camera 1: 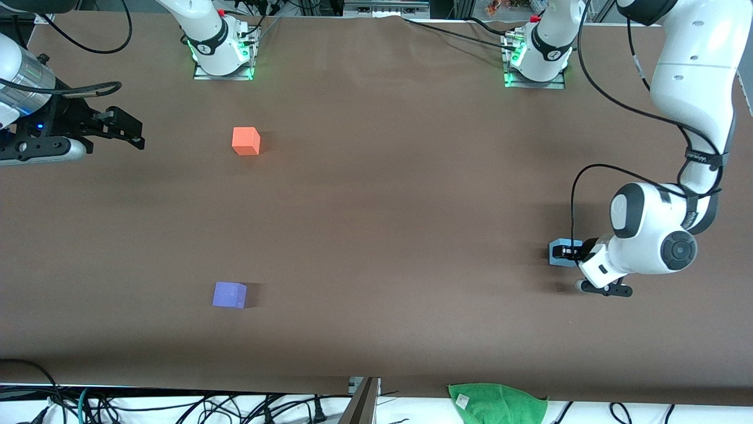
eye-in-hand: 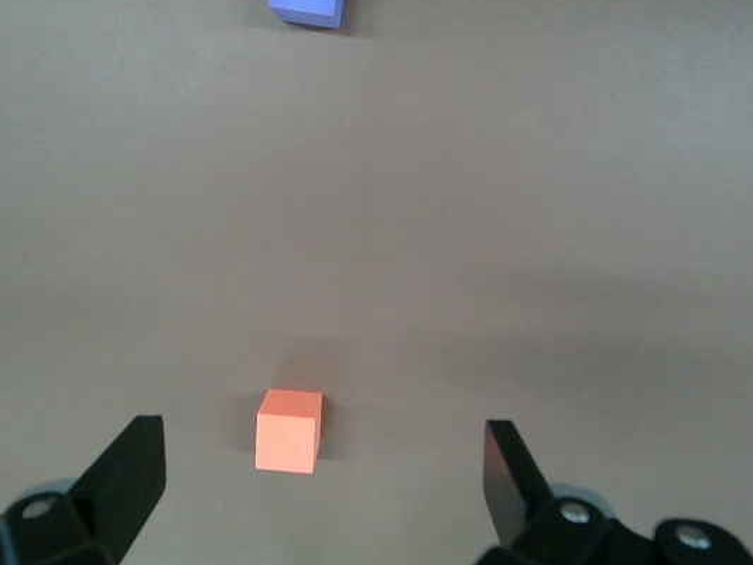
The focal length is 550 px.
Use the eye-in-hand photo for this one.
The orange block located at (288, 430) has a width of 0.066 meters.
